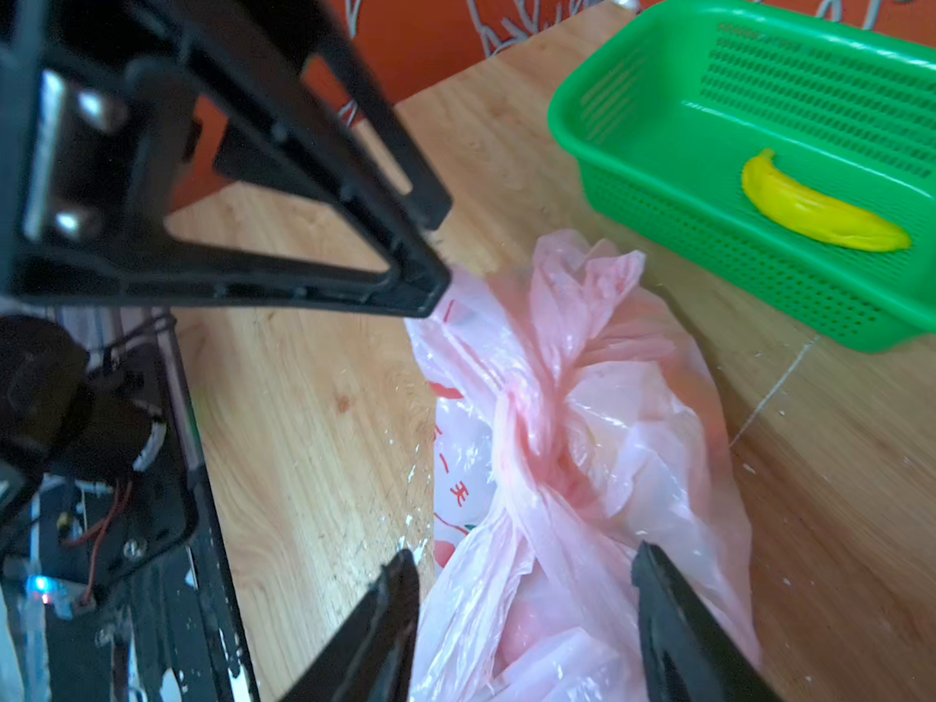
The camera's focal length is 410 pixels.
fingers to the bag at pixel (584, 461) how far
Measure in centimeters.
8.6

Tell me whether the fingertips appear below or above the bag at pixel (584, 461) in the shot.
below

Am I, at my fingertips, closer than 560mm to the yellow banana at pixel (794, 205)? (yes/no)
yes

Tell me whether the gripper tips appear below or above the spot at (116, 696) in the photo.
above

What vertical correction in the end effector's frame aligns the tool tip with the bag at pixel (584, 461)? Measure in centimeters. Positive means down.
3.7

